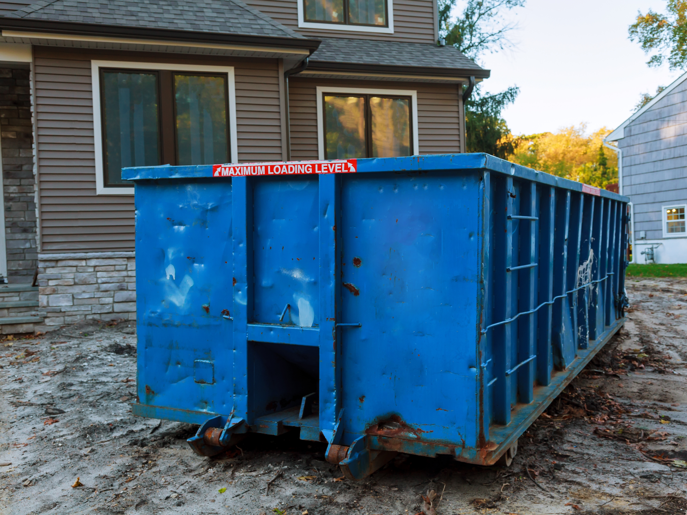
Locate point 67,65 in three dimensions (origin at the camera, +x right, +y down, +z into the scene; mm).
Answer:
(-4146, -2889, 8935)

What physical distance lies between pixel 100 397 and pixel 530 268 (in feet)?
13.6

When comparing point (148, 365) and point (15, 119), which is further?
point (15, 119)

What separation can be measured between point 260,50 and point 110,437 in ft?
22.5

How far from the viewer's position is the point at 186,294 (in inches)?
162

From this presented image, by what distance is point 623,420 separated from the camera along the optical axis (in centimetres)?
498

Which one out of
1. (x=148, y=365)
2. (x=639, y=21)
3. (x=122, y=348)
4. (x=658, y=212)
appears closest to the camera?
(x=148, y=365)

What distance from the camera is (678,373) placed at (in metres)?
6.73

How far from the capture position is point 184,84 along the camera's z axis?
969 cm

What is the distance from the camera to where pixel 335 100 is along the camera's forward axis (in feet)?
38.3

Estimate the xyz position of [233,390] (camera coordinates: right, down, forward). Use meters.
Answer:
(-0.73, 0.88, 3.92)

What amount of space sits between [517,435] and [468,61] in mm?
10234

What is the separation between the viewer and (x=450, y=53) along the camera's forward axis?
12.5 m

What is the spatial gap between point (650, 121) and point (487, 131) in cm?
721

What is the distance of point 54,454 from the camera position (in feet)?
14.2

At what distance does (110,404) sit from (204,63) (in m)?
6.19

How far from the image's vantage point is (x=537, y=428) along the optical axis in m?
4.69

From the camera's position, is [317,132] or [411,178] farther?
[317,132]

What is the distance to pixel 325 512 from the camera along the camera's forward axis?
3268 mm

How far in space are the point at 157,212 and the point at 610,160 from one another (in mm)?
65044

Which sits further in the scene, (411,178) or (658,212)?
(658,212)

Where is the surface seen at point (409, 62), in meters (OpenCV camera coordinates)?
(1.30, -3.86, 11.59)

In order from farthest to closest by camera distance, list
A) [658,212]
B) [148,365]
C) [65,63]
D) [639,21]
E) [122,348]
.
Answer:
[639,21] → [658,212] → [65,63] → [122,348] → [148,365]
